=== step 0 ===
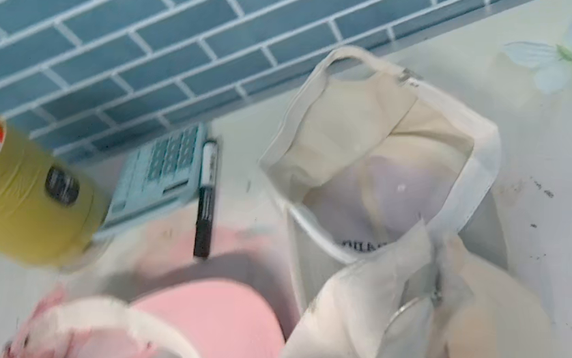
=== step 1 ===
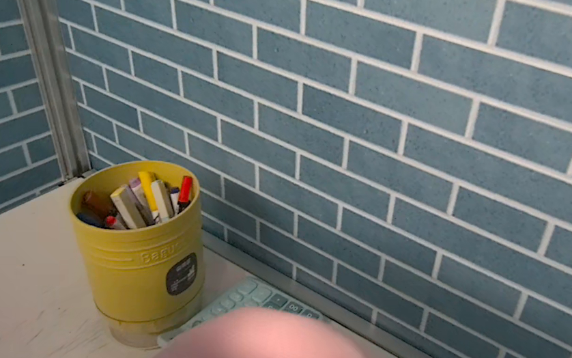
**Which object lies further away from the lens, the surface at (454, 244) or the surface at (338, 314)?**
surface at (338, 314)

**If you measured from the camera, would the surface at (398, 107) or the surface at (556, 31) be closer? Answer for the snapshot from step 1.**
surface at (556, 31)

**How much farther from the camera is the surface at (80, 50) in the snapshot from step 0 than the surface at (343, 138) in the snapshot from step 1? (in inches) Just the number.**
4.9

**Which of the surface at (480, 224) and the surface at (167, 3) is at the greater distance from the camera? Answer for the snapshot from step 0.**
surface at (167, 3)

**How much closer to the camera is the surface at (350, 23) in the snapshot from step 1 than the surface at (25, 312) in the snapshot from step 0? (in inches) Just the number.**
7.9

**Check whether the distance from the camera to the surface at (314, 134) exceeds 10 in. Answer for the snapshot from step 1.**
yes

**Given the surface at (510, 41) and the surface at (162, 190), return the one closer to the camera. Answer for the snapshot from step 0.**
surface at (510, 41)

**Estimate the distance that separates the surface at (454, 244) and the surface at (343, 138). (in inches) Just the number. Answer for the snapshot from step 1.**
6.1

